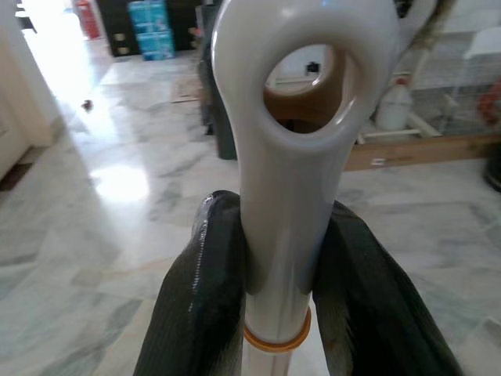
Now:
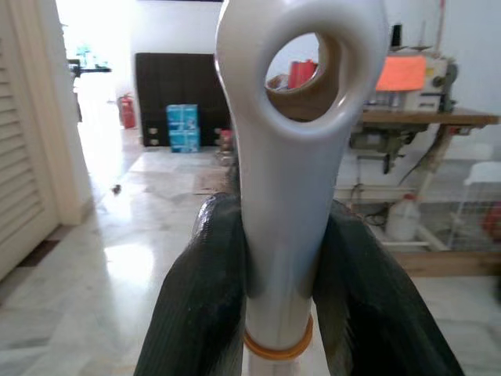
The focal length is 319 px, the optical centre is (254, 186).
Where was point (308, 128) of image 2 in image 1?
moved
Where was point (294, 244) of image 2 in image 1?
moved
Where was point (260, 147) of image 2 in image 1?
moved
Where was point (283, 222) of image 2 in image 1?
moved
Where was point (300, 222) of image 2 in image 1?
moved
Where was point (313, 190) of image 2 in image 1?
moved
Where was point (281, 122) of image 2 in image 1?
moved
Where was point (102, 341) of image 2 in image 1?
[89, 252]
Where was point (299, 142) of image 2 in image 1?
moved
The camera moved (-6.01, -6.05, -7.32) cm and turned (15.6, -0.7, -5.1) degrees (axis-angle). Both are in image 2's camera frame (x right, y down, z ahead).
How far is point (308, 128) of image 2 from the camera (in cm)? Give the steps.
Match in image 1: it moved, so can't triangulate
Depth ≈ 5.7 cm
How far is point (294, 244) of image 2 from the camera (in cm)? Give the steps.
Match in image 1: it moved, so can't triangulate
Depth ≈ 7.1 cm
